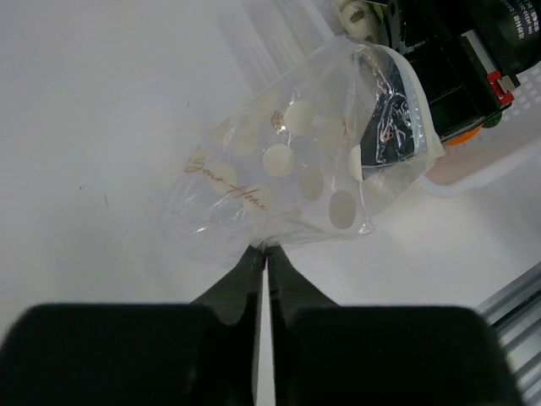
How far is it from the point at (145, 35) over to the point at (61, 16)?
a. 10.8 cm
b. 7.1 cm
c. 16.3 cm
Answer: a.
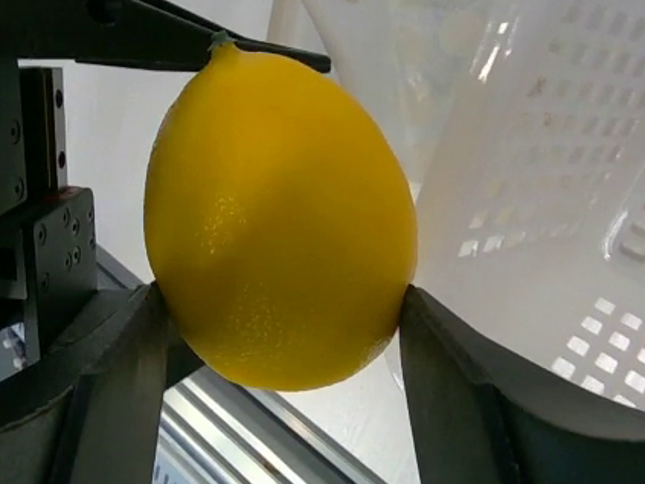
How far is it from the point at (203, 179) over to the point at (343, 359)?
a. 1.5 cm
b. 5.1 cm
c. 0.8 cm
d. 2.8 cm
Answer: b.
